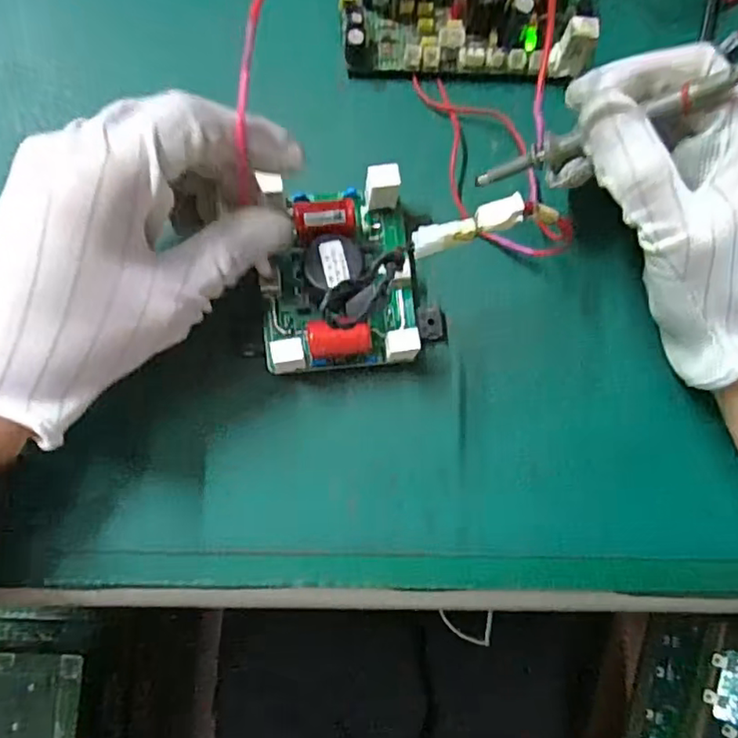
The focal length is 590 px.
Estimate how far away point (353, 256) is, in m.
0.258
